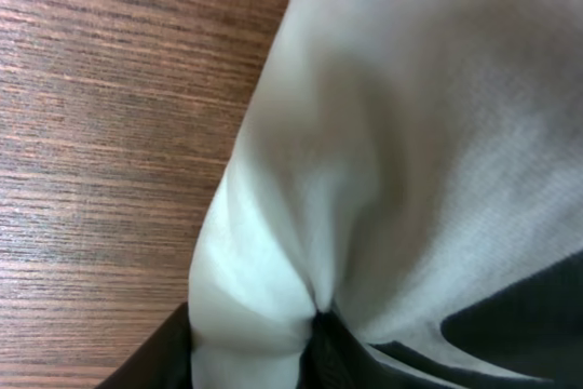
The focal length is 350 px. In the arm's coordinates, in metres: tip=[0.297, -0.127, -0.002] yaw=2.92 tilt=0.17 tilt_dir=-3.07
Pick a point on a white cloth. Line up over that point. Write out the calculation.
White cloth: at (408, 193)
Where the gripper would land: (251, 319)
Error right in the picture: about 0.047 m
Error up in the picture: about 0.030 m
Picture right, in the arm's axes = (cos(yaw), sin(yaw)) = (cos(2.92), sin(2.92)) = (-0.976, 0.220)
Picture up, in the arm's axes = (-sin(yaw), cos(yaw)) = (-0.220, -0.976)
Move = error right * picture right + error up * picture up = 0.047 * (-0.976, 0.220) + 0.030 * (-0.220, -0.976) = (-0.052, -0.019) m
New position = tip + move = (0.297, -0.127) + (-0.052, -0.019) = (0.245, -0.146) m
Distance to move = sqrt((-0.052)^2 + (-0.019)^2) = 0.055 m
Lined up before the move (within 0.02 m)? 0.055 >= 0.02, so no
